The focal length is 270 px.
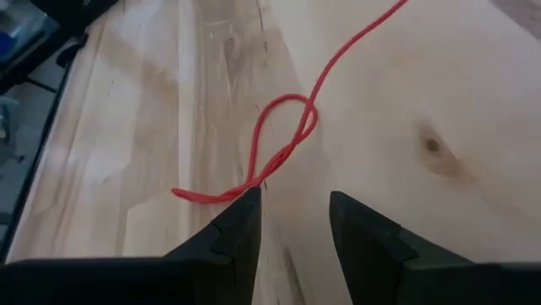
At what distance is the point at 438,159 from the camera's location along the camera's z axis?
0.10m

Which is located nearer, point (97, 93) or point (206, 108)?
point (206, 108)

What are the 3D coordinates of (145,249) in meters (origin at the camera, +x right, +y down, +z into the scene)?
(-0.071, 0.054, 0.154)

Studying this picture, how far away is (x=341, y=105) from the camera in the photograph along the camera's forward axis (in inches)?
5.20

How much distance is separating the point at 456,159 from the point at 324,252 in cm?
6.0

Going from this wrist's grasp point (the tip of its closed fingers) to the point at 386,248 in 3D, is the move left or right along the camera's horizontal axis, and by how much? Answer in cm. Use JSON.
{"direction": "right", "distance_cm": 1.7}

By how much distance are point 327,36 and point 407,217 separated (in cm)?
10.8

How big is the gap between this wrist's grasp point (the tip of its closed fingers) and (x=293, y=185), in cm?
1.8

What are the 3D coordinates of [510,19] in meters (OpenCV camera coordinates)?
(0.098, -0.055, 0.111)

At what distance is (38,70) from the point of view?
42.7cm

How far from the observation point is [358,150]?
118 mm

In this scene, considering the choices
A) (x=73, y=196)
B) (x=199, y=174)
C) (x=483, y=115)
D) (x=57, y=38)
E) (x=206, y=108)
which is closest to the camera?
(x=483, y=115)

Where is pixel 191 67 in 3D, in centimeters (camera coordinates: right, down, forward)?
(-6.3, -6.7, 21.3)

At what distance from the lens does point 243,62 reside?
0.18m

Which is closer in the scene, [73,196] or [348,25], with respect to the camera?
[348,25]

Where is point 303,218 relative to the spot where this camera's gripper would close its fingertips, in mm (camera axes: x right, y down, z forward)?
(3, 9, 8)

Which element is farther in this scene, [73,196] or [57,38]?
[57,38]

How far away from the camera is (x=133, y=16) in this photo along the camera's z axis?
1.068 ft

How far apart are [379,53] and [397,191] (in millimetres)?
71

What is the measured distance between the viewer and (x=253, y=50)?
185mm

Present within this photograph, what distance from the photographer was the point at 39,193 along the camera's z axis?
0.812 ft

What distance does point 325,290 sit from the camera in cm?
10.1

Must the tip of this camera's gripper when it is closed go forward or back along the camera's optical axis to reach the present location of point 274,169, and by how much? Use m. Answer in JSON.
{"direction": "forward", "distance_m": 0.026}

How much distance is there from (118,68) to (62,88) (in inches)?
4.66

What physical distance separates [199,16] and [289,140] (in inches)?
6.83

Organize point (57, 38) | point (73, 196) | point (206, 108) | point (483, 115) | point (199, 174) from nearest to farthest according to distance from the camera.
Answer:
point (483, 115), point (199, 174), point (206, 108), point (73, 196), point (57, 38)

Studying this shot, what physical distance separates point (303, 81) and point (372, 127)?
0.05 metres
